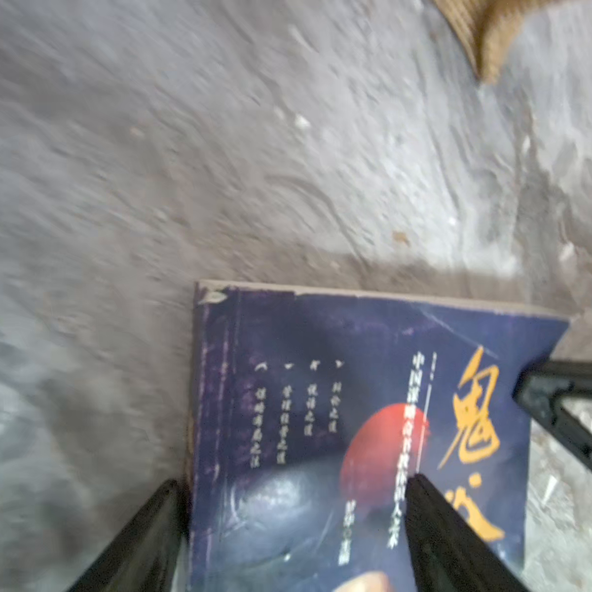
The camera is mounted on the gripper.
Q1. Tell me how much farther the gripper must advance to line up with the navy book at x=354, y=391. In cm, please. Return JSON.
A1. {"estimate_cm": 1.4}

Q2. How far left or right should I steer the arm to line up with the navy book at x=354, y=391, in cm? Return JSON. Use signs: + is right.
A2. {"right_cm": 1.7}

